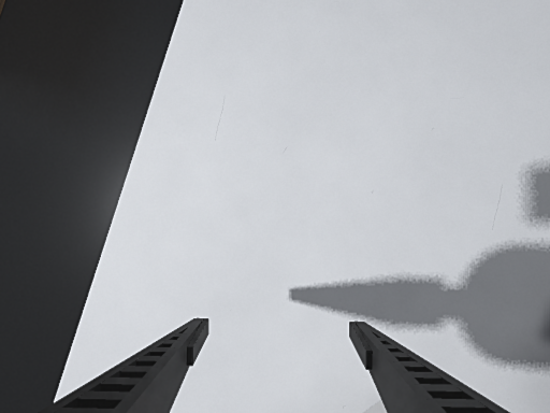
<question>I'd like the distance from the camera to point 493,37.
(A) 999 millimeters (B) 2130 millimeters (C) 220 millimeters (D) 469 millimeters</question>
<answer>(C)</answer>
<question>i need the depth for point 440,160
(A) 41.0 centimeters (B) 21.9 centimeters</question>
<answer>(B)</answer>
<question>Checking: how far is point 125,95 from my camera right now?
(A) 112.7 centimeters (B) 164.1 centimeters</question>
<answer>(A)</answer>
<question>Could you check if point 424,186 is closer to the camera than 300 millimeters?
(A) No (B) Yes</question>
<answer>(B)</answer>
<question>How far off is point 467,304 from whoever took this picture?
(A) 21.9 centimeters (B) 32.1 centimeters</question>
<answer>(A)</answer>
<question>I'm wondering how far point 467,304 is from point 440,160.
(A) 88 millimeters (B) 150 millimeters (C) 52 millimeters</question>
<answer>(A)</answer>
